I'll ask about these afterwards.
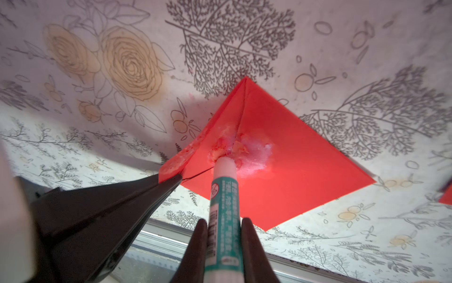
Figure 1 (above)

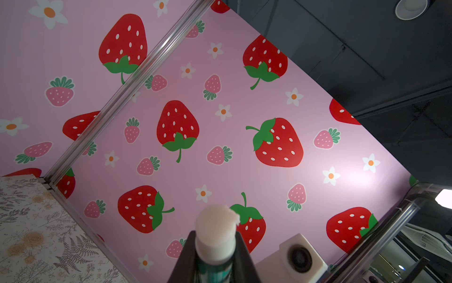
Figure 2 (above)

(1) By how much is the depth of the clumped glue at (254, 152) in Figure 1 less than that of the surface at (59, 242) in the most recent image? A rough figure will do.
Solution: 353 mm
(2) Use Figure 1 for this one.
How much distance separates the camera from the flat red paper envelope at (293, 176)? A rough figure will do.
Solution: approx. 123 mm
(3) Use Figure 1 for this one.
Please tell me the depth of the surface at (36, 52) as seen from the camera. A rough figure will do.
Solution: approx. 104 mm
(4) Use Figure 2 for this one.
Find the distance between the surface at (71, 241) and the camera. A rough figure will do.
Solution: approx. 492 mm
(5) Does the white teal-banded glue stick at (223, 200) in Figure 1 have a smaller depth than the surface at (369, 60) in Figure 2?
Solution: yes
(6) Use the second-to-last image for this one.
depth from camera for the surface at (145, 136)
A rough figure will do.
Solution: approx. 133 mm
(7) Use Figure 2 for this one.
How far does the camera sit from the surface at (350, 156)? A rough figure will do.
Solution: approx. 563 mm
